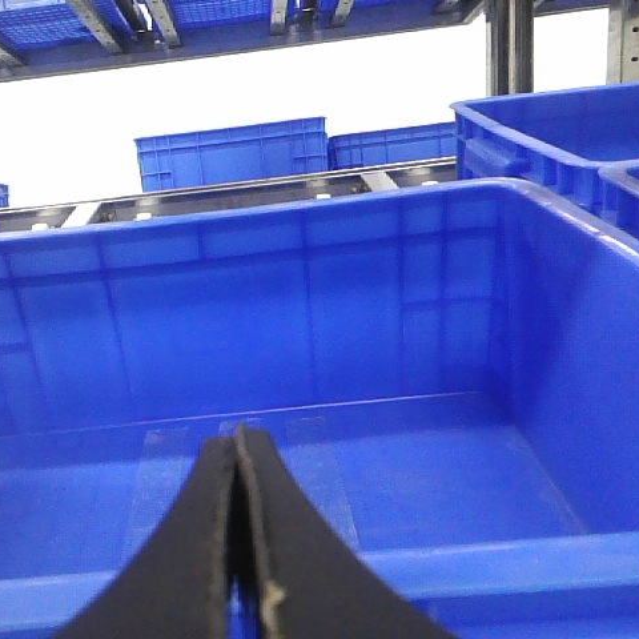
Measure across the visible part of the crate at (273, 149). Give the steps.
Physical size: about 37.8 cm
Opposite edges: (140, 165), (326, 143)
Size in the image = sqrt((326 - 140)^2 + (165 - 143)^2) = 187 px
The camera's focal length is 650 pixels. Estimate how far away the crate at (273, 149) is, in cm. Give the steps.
Depth = focal length * physical size / size in the image = 650 * 37.8 / 187 = 131.4 cm
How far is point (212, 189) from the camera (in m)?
1.04
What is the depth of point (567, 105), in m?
0.69
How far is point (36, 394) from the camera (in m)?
0.47
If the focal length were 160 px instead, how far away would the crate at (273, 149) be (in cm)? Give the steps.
Depth = focal length * physical size / size in the image = 160 * 37.8 / 187 = 32.3 cm
